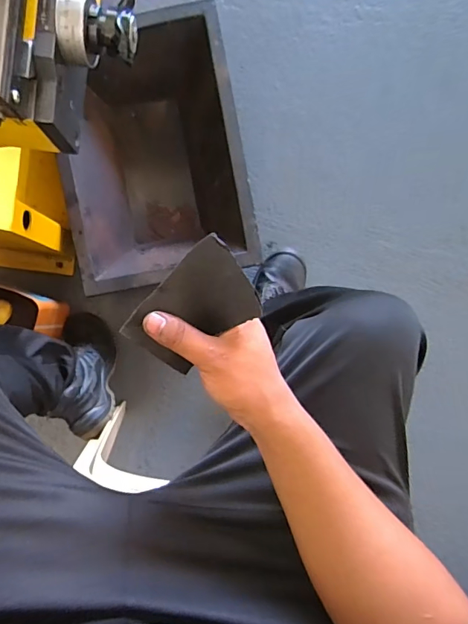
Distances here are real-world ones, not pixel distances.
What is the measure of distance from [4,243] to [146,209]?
1.011ft

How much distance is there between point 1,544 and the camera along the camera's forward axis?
35.6cm

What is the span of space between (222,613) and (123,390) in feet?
2.177

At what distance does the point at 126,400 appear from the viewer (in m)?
0.974

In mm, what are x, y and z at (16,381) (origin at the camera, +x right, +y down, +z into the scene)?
(-291, 93, 563)

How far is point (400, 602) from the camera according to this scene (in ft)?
1.084

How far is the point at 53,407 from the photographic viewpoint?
719 millimetres

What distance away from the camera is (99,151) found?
3.045 ft

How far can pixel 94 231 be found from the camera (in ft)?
2.811

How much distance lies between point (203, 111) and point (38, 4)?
59.2cm

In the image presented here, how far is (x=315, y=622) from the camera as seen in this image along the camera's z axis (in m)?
0.368

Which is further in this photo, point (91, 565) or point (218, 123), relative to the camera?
point (218, 123)

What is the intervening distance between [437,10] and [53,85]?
1.024 metres

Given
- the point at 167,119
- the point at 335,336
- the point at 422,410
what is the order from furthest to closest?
the point at 422,410 → the point at 167,119 → the point at 335,336

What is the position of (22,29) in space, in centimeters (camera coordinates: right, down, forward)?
(-15.5, -20.6, 32.6)

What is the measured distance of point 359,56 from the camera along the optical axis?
1012mm

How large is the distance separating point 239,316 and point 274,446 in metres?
0.109

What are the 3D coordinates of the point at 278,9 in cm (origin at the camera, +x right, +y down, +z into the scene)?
(9.3, -65.0, 100.5)

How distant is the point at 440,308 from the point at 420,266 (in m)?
0.170

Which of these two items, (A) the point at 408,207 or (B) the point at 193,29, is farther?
(A) the point at 408,207

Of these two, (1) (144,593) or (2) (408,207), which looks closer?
(1) (144,593)

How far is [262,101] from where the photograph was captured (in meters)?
0.979

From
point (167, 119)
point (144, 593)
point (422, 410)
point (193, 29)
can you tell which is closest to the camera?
point (144, 593)
